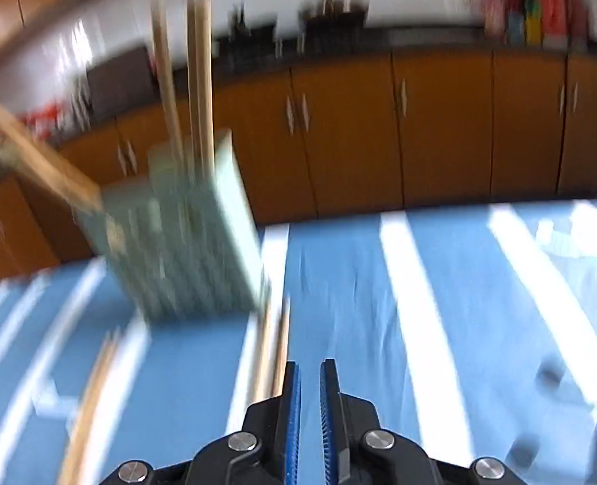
1. Okay, the spot at <406, 31> versus the spot at <258, 275>: which one's closer to the camera?
The spot at <258, 275>.
2. the spot at <392, 123> or the spot at <50, 247> nearer to camera
The spot at <392, 123>.
3. What is the distance between the camera and the spot at <465, 48> (centimetres)? A rough figure will do.
Approx. 111 centimeters.
4. I want to know how far the spot at <364, 251> is from the camera. In centimetres, please. A rough figure will do.
Approx. 37 centimeters.
